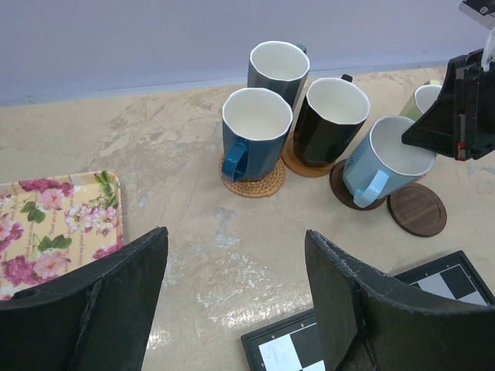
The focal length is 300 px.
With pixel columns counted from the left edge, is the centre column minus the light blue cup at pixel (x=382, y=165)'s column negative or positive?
Negative
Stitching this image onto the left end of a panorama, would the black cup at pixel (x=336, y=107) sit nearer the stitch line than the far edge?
Yes
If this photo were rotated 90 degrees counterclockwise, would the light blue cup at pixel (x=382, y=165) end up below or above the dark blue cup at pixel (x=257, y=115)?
Above
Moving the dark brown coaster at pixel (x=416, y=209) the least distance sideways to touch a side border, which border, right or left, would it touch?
Right
